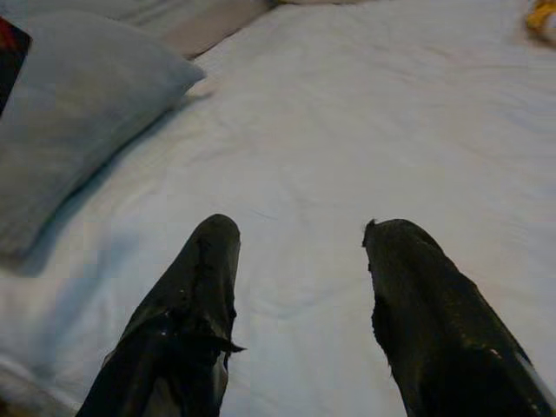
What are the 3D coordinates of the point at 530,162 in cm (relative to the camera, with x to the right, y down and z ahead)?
(28.7, -5.0, 39.2)

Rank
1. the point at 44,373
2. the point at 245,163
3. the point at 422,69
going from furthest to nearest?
the point at 422,69
the point at 245,163
the point at 44,373

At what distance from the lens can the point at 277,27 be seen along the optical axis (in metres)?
0.958

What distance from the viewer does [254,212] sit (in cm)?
38.7

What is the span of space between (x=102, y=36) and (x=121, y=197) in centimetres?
22.8

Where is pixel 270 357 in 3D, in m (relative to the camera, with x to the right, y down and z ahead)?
(-0.005, 0.121, 0.280)

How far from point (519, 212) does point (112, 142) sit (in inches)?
18.12

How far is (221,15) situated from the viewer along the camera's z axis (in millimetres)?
896

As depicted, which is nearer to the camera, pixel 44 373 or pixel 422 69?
pixel 44 373

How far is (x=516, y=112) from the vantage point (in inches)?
18.64

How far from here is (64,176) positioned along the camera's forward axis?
1.229 feet

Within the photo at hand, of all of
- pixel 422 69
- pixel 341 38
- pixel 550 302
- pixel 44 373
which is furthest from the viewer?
pixel 341 38

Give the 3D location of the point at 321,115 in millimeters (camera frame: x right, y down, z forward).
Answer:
(68, -141, 541)

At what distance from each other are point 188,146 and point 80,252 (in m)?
0.206

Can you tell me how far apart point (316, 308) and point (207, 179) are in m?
0.225

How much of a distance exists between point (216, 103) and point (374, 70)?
0.984ft

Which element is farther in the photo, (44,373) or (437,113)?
(437,113)

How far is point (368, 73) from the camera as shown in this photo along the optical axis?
0.642 meters

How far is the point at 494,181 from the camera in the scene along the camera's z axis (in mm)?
377

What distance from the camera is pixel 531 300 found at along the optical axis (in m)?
0.272

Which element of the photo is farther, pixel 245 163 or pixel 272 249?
pixel 245 163

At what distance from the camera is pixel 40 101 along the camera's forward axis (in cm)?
38.6

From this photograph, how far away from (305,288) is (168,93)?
0.368 m
